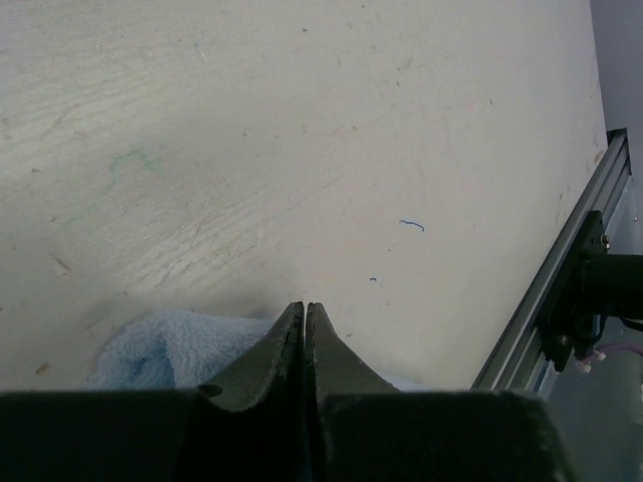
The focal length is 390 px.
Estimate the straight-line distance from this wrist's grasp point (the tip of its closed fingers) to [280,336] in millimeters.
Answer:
43

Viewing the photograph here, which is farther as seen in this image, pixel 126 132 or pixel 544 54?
pixel 544 54

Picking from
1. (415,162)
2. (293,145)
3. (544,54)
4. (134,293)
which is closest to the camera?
(134,293)

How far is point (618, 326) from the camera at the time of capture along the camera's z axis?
0.496m

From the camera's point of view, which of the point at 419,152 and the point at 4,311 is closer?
the point at 4,311

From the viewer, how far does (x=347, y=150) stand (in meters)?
0.189

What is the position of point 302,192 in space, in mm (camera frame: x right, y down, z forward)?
(-11, -23, 171)

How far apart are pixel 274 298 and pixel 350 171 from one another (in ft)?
0.237

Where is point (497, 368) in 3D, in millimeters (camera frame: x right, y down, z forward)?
(131, 95, 300)

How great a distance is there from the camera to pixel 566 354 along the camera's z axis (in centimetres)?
37.5

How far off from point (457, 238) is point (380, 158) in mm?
89

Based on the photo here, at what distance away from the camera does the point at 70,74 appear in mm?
113

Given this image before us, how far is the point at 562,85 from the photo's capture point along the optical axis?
0.392 meters

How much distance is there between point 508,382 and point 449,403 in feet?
1.058

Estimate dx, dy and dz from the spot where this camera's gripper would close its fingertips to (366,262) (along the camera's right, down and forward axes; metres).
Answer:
(0.028, -0.015, 0.051)

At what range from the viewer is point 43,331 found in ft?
0.357

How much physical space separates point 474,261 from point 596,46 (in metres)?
0.458

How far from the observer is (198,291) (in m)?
0.140

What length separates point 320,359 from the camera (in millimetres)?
91

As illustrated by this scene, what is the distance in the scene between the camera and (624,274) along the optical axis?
1.198 feet

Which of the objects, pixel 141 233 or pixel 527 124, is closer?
pixel 141 233

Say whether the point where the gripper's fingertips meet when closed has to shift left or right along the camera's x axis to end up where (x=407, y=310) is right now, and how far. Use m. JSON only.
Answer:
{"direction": "right", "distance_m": 0.053}

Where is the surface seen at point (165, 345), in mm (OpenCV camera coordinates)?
(-53, 33, 126)

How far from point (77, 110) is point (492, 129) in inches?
10.55

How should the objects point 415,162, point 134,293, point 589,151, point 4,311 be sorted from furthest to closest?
1. point 589,151
2. point 415,162
3. point 134,293
4. point 4,311

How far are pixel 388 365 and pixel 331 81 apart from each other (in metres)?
0.148

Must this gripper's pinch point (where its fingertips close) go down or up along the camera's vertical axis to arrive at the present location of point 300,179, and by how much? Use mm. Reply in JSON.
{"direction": "up", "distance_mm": 53}
